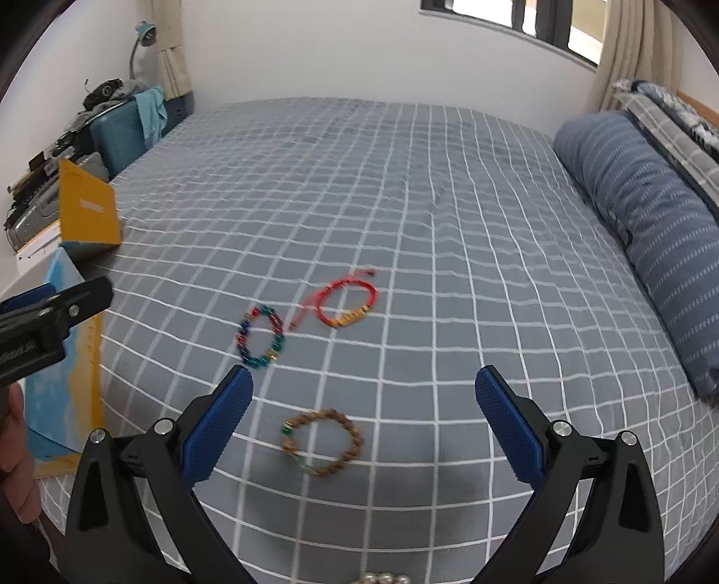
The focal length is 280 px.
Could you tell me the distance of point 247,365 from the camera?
234 mm

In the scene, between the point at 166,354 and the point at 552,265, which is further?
the point at 552,265

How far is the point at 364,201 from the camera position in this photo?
45.1 cm

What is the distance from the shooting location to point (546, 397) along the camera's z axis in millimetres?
220

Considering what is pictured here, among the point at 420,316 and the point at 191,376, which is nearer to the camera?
the point at 191,376

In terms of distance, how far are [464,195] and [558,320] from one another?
0.312 m

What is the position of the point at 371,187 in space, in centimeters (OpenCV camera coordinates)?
(0.9, -19.6, 48.9)

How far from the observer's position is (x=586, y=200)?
1.848 ft

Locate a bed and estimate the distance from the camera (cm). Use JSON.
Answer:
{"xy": [403, 180], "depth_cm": 51.5}

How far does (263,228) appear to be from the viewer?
0.387m

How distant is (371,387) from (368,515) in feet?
0.366

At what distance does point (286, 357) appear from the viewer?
0.799 ft

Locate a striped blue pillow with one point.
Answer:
(637, 223)

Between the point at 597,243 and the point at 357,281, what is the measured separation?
520 mm

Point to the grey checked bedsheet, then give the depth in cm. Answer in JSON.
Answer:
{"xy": [403, 202], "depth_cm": 45.5}

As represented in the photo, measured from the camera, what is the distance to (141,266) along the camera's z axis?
1.041 ft

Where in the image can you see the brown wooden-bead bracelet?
(321, 442)

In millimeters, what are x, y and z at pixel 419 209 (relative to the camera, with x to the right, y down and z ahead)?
(88, -140, 445)

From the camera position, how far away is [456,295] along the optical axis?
310 millimetres

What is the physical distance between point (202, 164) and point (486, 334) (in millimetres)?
743

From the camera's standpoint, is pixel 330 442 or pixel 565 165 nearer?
pixel 330 442
